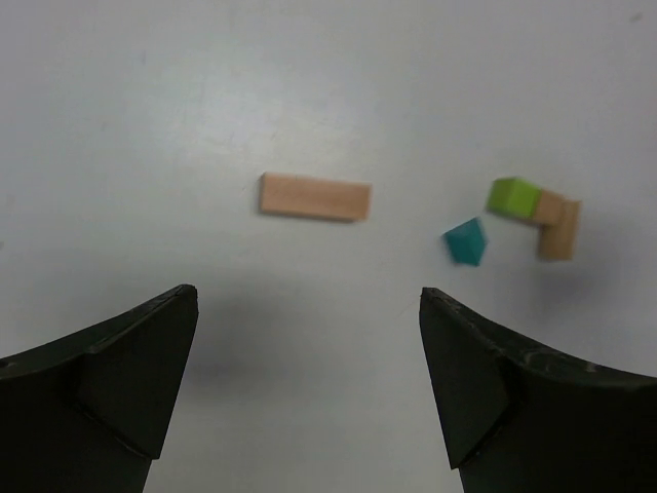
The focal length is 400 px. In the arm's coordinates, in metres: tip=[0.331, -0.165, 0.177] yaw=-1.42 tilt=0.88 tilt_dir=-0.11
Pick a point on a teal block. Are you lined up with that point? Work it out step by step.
Teal block: at (466, 240)
Where the gripper would land if lowered vertically: (253, 264)
Offset right in the picture ≈ 0.164 m
Offset up in the picture ≈ 0.016 m
Picture right, in the arm's axes = (cos(yaw), sin(yaw)) = (cos(-1.42), sin(-1.42)) = (0.150, -0.989)
Picture up, in the arm's axes = (-sin(yaw), cos(yaw)) = (0.989, 0.150)
Move = offset right · picture right + offset up · picture up = 0.164 · (0.150, -0.989) + 0.016 · (0.989, 0.150) = (0.040, -0.160) m
New position = tip + move = (0.331, -0.165) + (0.040, -0.160) = (0.371, -0.325) m
Distance to move = √(0.040² + (-0.160)²) = 0.165 m
Lined up (within 0.02 m)? 0.165 ≥ 0.02, so no
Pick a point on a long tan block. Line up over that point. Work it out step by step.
Long tan block: at (285, 194)
Where the gripper would land if lowered vertically: (253, 264)
Offset right in the picture ≈ 0.019 m
Offset up in the picture ≈ 0.049 m
Picture right, in the arm's axes = (cos(yaw), sin(yaw)) = (cos(-1.42), sin(-1.42)) = (0.150, -0.989)
Picture up, in the arm's axes = (-sin(yaw), cos(yaw)) = (0.989, 0.150)
Move = offset right · picture right + offset up · picture up = 0.019 · (0.150, -0.989) + 0.049 · (0.989, 0.150) = (0.051, -0.011) m
New position = tip + move = (0.331, -0.165) + (0.051, -0.011) = (0.382, -0.176) m
Distance to move = √(0.051² + (-0.011)²) = 0.052 m
Lined up already (within 0.02 m)? 0.052 ≥ 0.02, so no
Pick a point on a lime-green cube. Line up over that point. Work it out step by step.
Lime-green cube: at (514, 195)
Where the gripper would land if lowered vertically: (253, 264)
Offset right in the picture ≈ 0.200 m
Offset up in the picture ≈ 0.053 m
Picture right, in the arm's axes = (cos(yaw), sin(yaw)) = (cos(-1.42), sin(-1.42)) = (0.150, -0.989)
Picture up, in the arm's axes = (-sin(yaw), cos(yaw)) = (0.989, 0.150)
Move = offset right · picture right + offset up · picture up = 0.200 · (0.150, -0.989) + 0.053 · (0.989, 0.150) = (0.082, -0.190) m
New position = tip + move = (0.331, -0.165) + (0.082, -0.190) = (0.413, -0.355) m
Distance to move = √(0.082² + (-0.190)²) = 0.207 m
Lined up already (within 0.02 m)? 0.207 ≥ 0.02, so no
